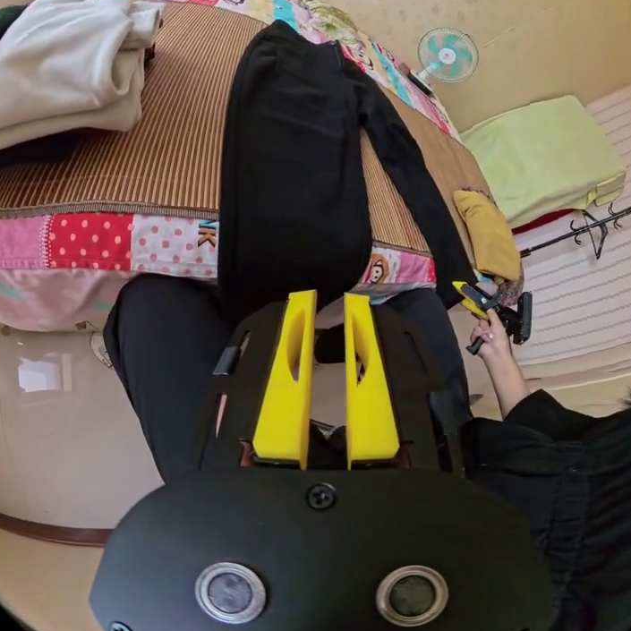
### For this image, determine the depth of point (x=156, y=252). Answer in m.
Its depth is about 0.277 m.

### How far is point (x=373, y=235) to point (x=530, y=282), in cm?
Looks like 257.2 cm.

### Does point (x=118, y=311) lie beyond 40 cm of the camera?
no

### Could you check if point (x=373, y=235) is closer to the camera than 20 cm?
no

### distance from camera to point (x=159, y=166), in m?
0.274 m.

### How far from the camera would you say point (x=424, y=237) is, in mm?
It's 578 mm away.

